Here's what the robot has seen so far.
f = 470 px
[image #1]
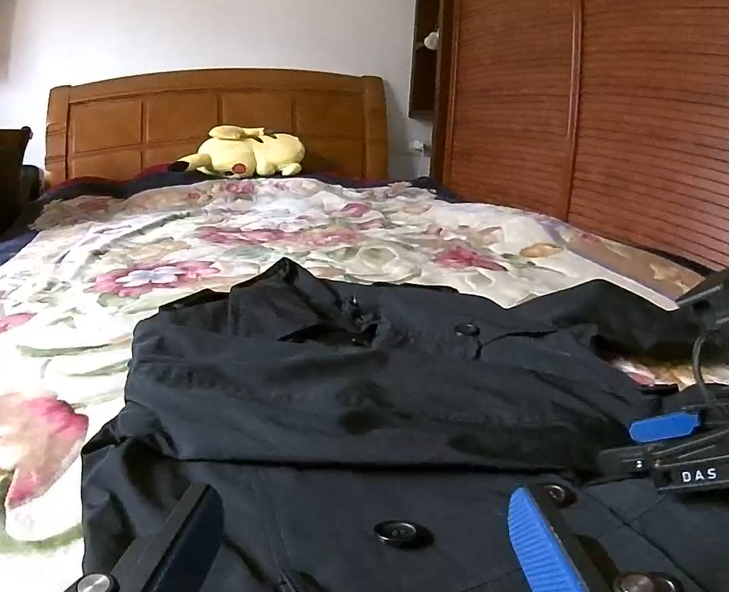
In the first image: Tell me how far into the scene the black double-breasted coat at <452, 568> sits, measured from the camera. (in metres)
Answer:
0.183 m
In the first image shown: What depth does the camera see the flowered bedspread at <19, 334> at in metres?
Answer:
0.448 m
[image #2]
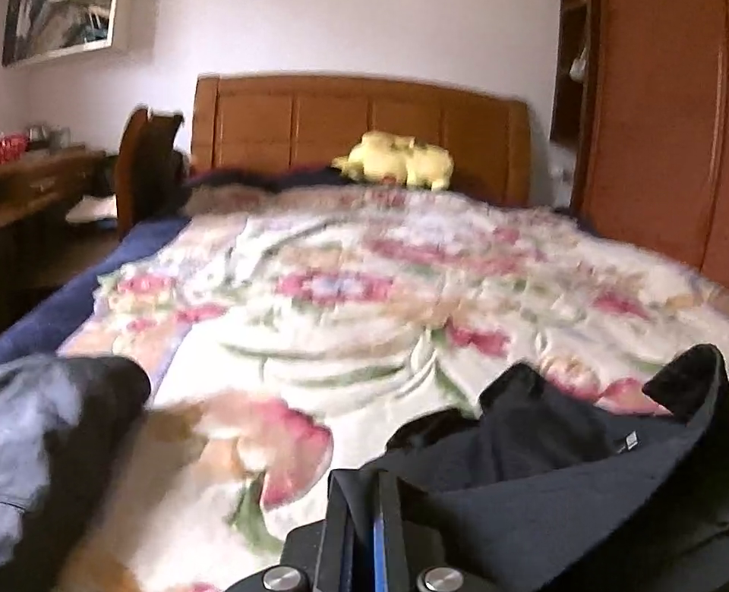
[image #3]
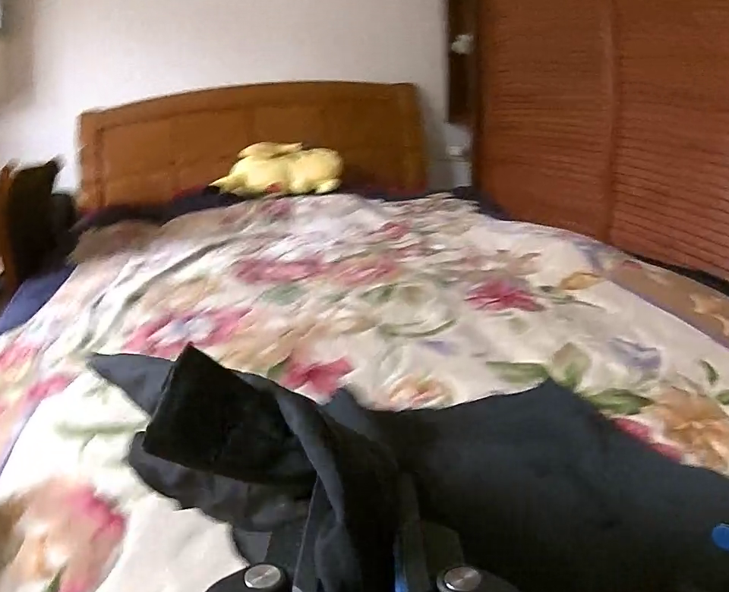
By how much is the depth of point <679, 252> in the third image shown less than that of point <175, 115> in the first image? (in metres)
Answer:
0.741 m
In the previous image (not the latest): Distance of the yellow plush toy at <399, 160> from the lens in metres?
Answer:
1.691 m
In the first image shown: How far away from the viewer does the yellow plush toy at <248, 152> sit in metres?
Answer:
1.605 m
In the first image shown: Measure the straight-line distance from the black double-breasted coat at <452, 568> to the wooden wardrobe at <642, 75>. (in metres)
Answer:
1.178 m
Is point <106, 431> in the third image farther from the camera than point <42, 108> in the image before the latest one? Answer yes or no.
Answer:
no
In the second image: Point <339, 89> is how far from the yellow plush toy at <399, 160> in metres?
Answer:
0.434 m
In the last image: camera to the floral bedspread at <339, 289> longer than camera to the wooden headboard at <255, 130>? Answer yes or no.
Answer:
no
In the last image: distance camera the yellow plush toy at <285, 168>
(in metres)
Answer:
1.623 m
